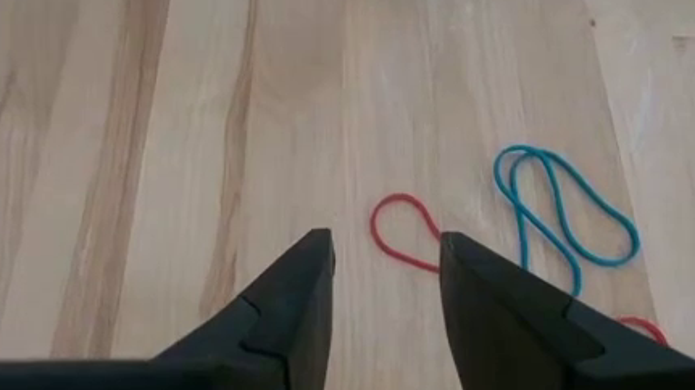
- what is distance of pixel column 28, row 120 to the camera
Give it in centimetres.
- 24.3 cm
- nearer the camera? pixel column 210, row 34 or pixel column 373, row 279
- pixel column 373, row 279
- Give the depth of pixel column 692, row 92 relative to the camera. Give it in centimetres.
- 28.0 cm
